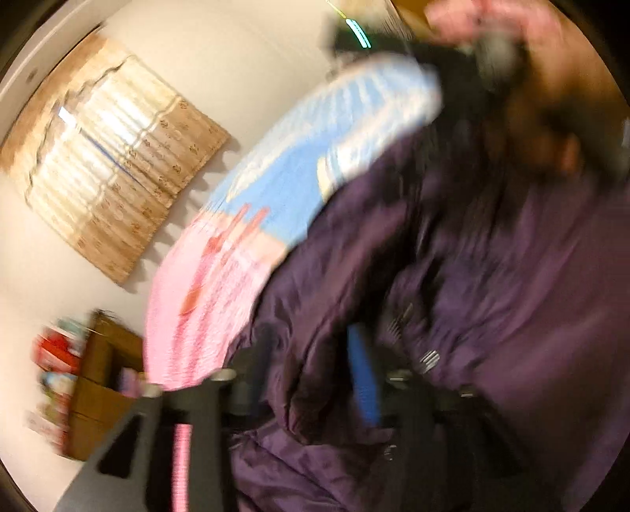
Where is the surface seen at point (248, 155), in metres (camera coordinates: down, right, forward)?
(-0.527, -0.276, 1.009)

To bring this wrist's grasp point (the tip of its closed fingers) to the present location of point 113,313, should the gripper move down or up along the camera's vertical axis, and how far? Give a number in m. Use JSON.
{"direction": "down", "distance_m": 0.342}

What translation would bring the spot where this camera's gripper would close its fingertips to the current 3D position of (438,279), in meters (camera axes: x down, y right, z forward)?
(-0.027, 0.087, 0.012)

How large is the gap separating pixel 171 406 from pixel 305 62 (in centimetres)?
222.7

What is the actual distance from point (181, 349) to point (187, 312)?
0.282 ft

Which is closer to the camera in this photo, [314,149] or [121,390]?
[314,149]

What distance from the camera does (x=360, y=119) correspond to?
0.44 m

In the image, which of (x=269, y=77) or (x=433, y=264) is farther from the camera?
(x=269, y=77)

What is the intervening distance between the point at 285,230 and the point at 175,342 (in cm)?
27.2

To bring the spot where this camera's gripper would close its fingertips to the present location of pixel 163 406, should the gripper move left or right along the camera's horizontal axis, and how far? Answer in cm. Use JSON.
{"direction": "left", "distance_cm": 4.6}

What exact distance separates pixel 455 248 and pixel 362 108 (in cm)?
50.8

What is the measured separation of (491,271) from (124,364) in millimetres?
2053

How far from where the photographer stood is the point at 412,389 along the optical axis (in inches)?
2.54

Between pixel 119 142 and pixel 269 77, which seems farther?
pixel 269 77

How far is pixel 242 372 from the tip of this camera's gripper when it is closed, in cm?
5.7

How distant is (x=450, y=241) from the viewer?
14.6 cm

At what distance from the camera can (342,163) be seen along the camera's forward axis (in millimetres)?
365

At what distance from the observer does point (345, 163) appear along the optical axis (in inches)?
14.12

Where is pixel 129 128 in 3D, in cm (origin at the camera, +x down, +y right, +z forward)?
(-101.9, -130.0, 116.5)

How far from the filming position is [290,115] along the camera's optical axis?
3.368 feet

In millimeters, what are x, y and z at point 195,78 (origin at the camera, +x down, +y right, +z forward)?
(-1498, -882, 1300)

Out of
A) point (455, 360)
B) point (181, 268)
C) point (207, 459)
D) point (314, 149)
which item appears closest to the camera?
point (207, 459)

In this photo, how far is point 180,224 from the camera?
1.67 metres

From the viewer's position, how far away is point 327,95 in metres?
0.83

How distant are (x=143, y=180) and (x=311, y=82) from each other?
5.285 feet

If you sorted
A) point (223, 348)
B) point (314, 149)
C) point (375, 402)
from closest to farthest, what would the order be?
point (375, 402) → point (223, 348) → point (314, 149)

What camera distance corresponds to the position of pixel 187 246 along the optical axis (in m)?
0.71
